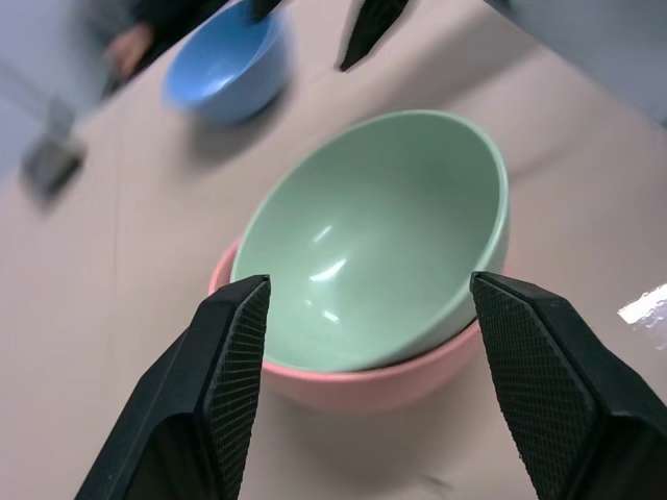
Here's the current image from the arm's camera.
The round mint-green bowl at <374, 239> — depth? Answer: Looks like 22.9cm.
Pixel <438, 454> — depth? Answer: Looks like 18.2cm.
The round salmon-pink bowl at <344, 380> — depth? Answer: Looks like 13.8cm.
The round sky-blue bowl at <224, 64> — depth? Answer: Looks like 43.8cm.
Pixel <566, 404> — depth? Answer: Looks like 6.2cm.
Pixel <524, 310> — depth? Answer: Looks like 7.5cm.
